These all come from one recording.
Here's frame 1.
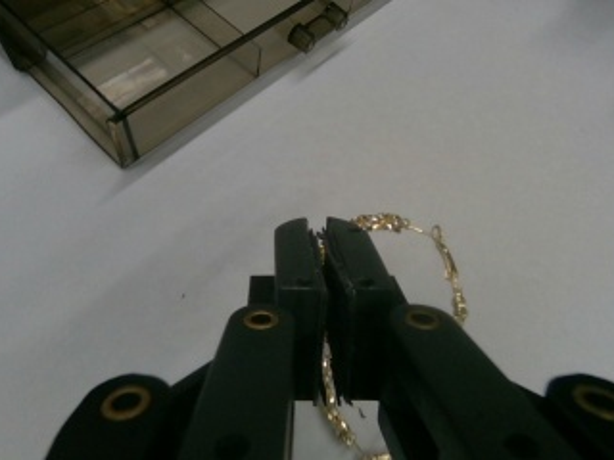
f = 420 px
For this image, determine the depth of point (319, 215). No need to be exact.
The range from the camera to point (319, 215) is 174 mm.

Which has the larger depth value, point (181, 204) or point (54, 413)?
Of point (181, 204) and point (54, 413), the one farther from the camera is point (181, 204).

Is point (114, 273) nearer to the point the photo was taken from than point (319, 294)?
No.

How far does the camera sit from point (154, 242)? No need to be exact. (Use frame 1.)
Along the camera's viewing axis, point (154, 242) is 156 mm out.

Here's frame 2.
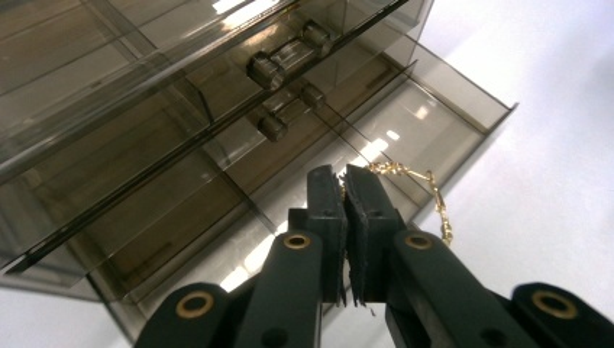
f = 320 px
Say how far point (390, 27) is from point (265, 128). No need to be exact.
Taking depth into account, point (390, 27) and point (265, 128) are 93 mm apart.

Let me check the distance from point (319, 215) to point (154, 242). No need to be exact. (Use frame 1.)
The distance from point (319, 215) to point (154, 242) is 67 mm.

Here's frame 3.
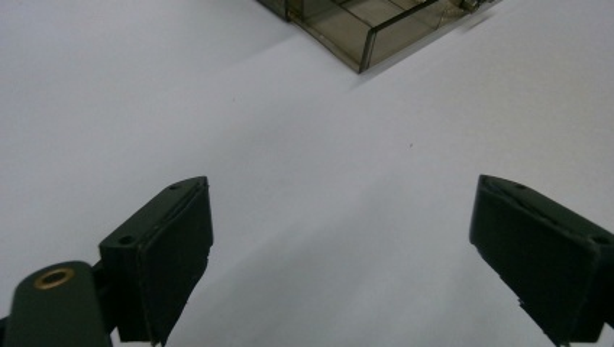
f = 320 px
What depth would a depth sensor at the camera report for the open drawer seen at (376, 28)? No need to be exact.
From the viewpoint of this photo, the open drawer seen at (376, 28) is 176 mm away.

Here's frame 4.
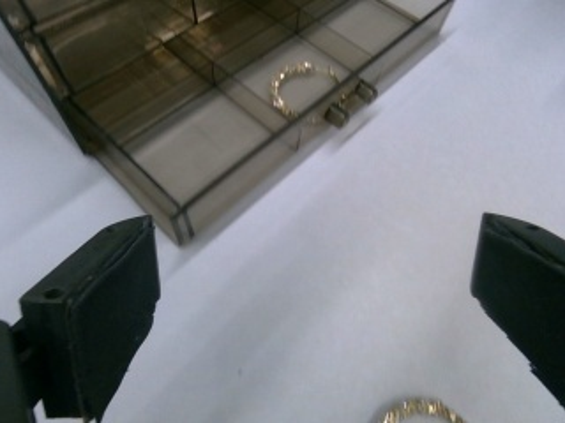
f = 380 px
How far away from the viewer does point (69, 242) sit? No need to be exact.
Looking through the camera, point (69, 242) is about 174 mm away.

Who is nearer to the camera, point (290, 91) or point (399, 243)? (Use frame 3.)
Of point (290, 91) and point (399, 243), the shallower in depth is point (399, 243).

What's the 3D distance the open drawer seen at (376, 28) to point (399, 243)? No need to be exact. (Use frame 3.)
The distance separating the open drawer seen at (376, 28) and point (399, 243) is roughly 119 mm.

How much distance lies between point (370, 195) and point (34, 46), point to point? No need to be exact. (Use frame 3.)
Between point (370, 195) and point (34, 46), the distance is 240 mm.

